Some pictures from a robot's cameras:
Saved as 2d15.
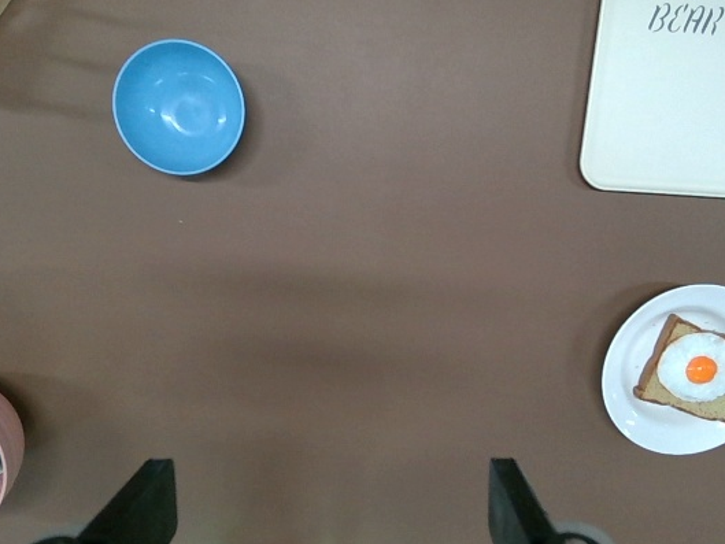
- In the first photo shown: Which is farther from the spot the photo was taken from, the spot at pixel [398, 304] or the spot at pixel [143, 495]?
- the spot at pixel [398, 304]
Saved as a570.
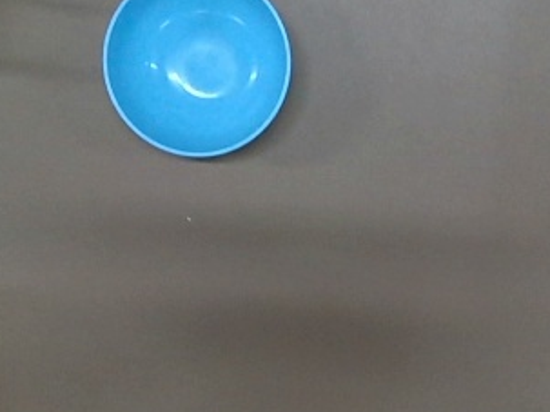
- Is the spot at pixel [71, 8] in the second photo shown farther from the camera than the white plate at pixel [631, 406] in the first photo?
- no
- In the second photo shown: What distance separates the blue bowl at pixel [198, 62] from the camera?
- 53.9 cm
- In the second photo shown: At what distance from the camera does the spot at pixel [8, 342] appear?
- 60.4 cm
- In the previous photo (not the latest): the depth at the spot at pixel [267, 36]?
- 57.8 cm
